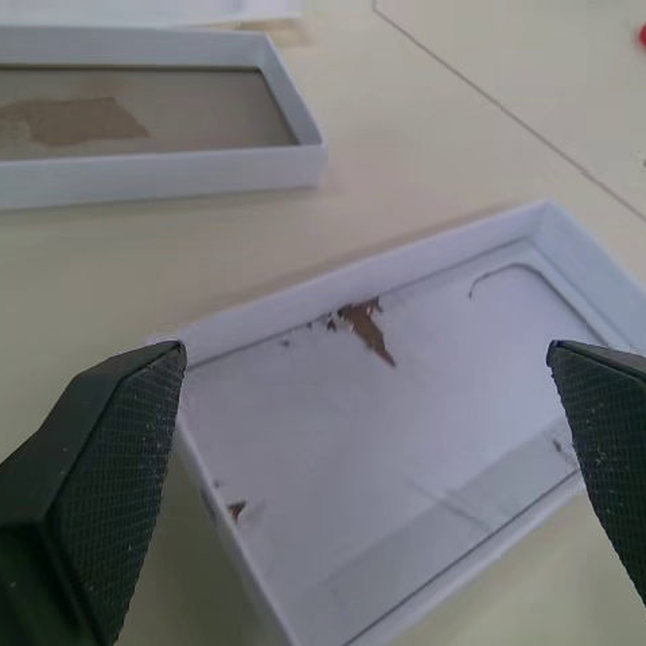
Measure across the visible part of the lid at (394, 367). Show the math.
Real span ≈ 10.8 cm
Endpoints: (325, 276), (523, 534)
Span in the image = √((523 − 325)² + (534 − 276)²) = 325 px
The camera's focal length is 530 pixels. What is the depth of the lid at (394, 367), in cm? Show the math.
Distance from the camera = focal length × real span ÷ span in the image = 530 × 10.8 ÷ 325 = 17.6 cm
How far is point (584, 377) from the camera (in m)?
0.091
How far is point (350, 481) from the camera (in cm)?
16.9
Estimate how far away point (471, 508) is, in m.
0.173
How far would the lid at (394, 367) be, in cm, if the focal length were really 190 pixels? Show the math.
Distance from the camera = focal length × real span ÷ span in the image = 190 × 10.8 ÷ 325 = 6.3 cm
